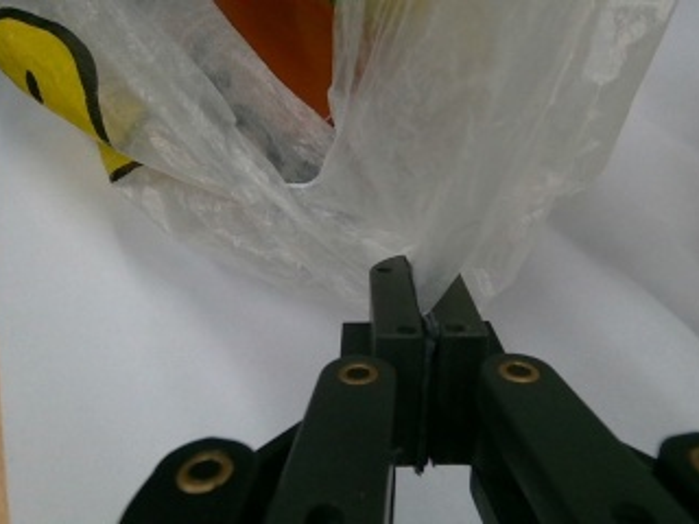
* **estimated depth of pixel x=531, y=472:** 2 inches.
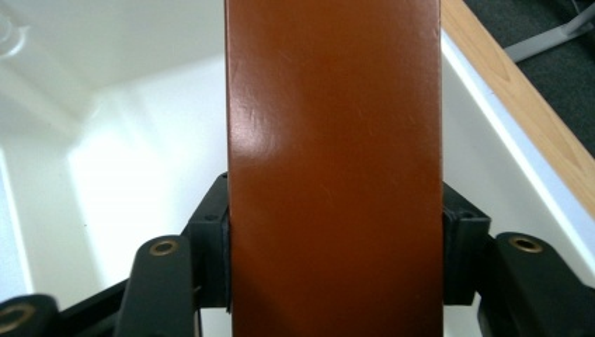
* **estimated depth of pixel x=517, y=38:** 47 inches.
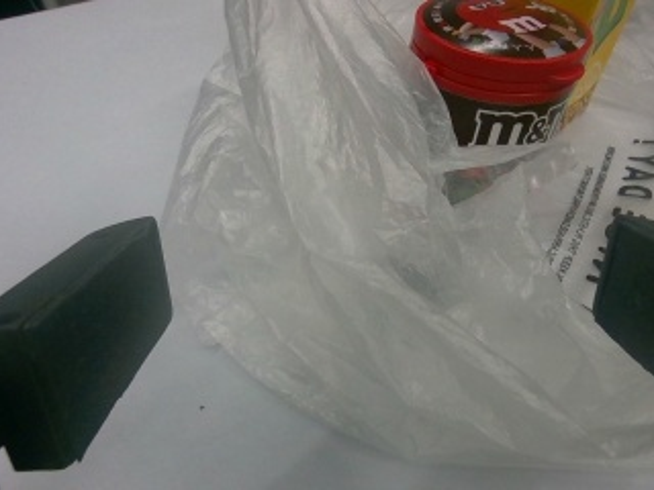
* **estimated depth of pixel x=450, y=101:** 6 inches.
